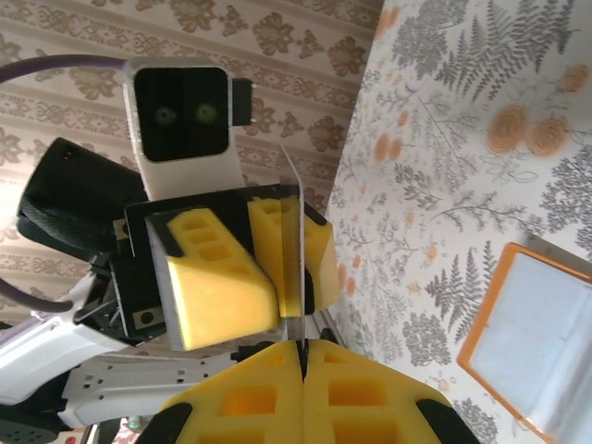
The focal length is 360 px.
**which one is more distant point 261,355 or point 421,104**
Of the pair point 261,355 and point 421,104, the one farther out is point 421,104.

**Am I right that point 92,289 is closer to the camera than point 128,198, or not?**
no

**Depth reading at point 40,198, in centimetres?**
From the viewpoint of this photo, point 40,198 is 20.3 cm away.

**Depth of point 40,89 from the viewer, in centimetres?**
Point 40,89 appears at a camera distance of 57.2 cm.

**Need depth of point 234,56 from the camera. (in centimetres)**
Relative to the camera, point 234,56 sits at a depth of 61.4 cm.

